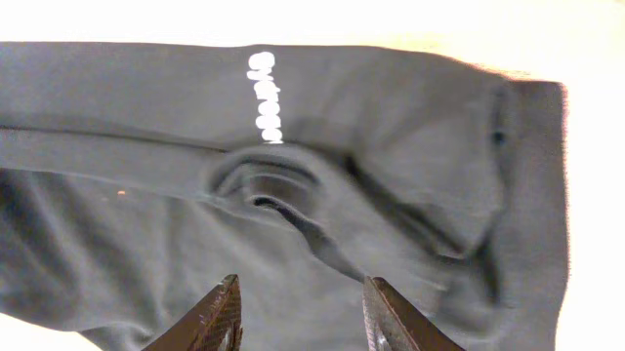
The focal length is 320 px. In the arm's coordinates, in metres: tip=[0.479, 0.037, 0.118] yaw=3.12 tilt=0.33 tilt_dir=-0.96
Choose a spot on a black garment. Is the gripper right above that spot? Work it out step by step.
Black garment: pixel (404, 191)
Going straight down, the gripper lands at: (345, 200)
Offset right in the image ≈ 0.037 m
Offset up in the image ≈ 0.007 m
Image right, in the arm's axes = (cos(yaw), sin(yaw)) = (cos(3.12), sin(3.12)) = (-1.000, 0.022)
Image up, in the arm's axes = (-sin(yaw), cos(yaw)) = (-0.022, -1.000)
Move = offset right × image right + offset up × image up = 0.037 × (-1.000, 0.022) + 0.007 × (-0.022, -1.000) = (-0.037, -0.006) m
Target = tip + move = (0.479, 0.037) + (-0.037, -0.006) = (0.442, 0.031) m
Distance to move = √((-0.037)² + (-0.006)²) = 0.037 m
Lined up (within 0.02 m)? 0.037 ≥ 0.02, so no
